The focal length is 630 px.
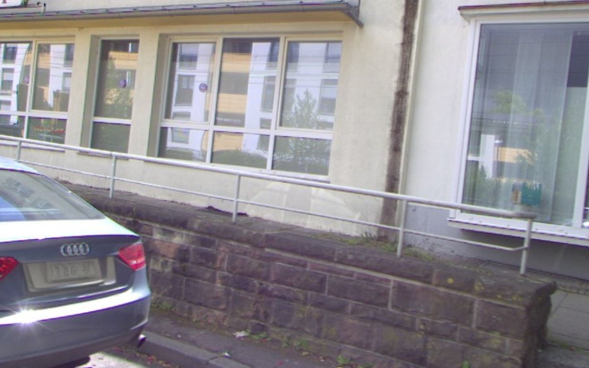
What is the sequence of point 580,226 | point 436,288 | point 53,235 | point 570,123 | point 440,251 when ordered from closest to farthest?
point 53,235 < point 436,288 < point 580,226 < point 570,123 < point 440,251

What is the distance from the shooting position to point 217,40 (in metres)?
9.95

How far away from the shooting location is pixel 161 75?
10.4 m

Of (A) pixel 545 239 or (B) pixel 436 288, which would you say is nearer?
(B) pixel 436 288

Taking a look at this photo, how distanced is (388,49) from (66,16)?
18.1 ft

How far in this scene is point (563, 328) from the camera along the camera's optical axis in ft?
16.8

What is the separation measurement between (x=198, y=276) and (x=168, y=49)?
6.00 meters

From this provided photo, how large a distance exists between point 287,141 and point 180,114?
2.10m

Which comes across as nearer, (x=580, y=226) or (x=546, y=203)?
(x=580, y=226)

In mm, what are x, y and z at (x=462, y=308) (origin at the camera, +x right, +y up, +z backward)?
(1116, -791, -4206)

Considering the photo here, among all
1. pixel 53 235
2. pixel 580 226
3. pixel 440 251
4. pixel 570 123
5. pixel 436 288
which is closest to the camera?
pixel 53 235

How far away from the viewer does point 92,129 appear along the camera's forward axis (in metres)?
11.2

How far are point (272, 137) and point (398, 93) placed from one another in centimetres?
211

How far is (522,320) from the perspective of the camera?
13.2ft

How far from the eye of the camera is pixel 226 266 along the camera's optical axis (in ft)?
17.3

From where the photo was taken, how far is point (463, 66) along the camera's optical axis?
7923 mm

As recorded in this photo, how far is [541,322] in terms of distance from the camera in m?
4.27

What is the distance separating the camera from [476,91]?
7428 millimetres

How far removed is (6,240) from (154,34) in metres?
7.71

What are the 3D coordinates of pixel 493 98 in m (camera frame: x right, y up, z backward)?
(2.43, 1.01, -7.76)

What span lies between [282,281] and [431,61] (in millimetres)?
4327

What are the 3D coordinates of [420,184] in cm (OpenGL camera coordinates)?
(162, 0, -817)
